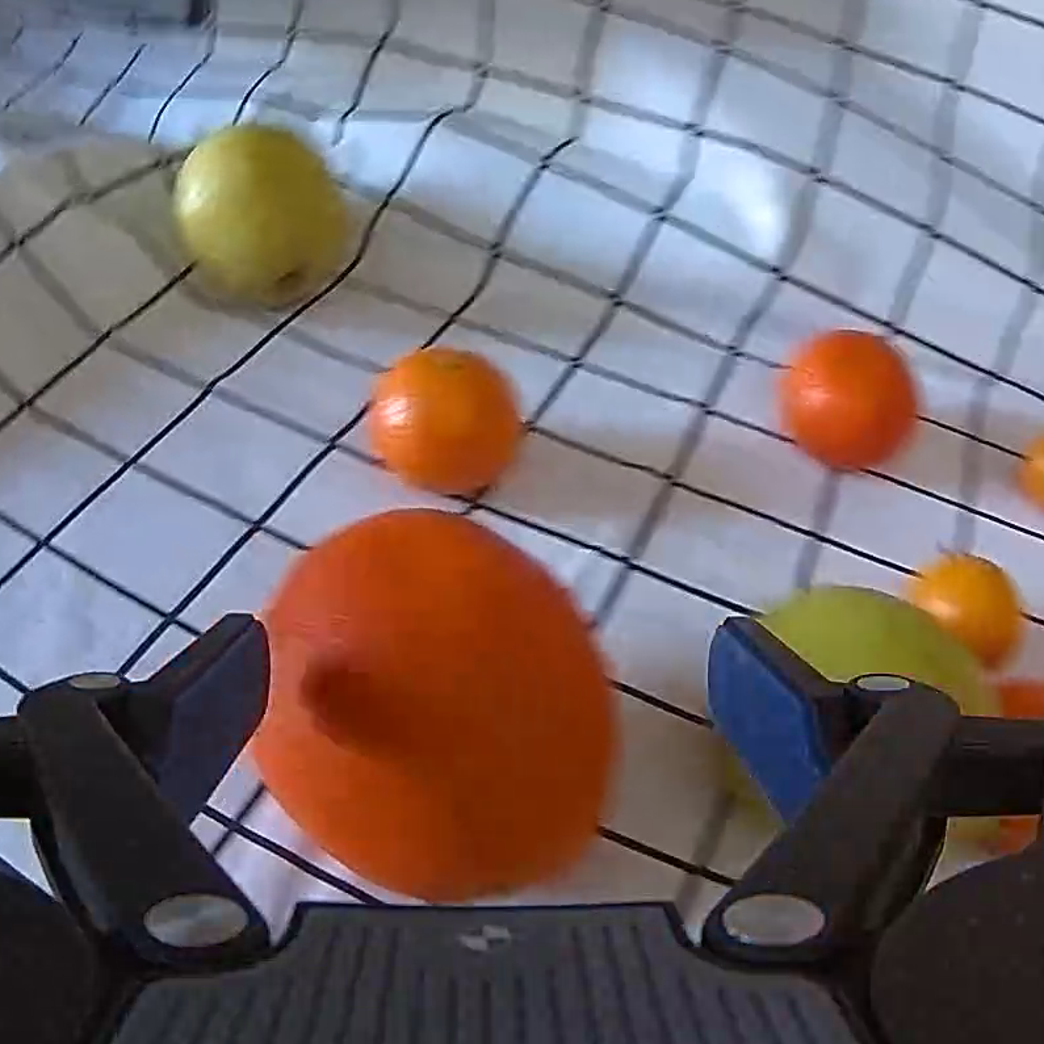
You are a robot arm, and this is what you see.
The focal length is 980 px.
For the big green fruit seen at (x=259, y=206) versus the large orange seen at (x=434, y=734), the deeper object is the big green fruit.
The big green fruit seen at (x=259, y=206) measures 2.2 inches across.
